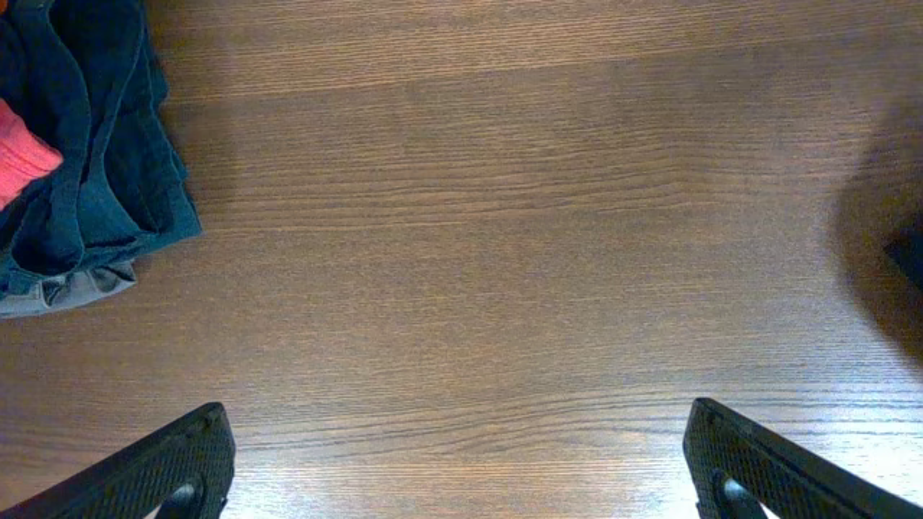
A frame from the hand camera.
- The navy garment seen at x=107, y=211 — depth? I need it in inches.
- 11.6 in
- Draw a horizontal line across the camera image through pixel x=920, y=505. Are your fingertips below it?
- no
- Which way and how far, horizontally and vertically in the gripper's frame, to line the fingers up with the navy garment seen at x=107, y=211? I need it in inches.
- left by 8.9 in, down by 1.1 in
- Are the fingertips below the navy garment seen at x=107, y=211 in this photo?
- yes
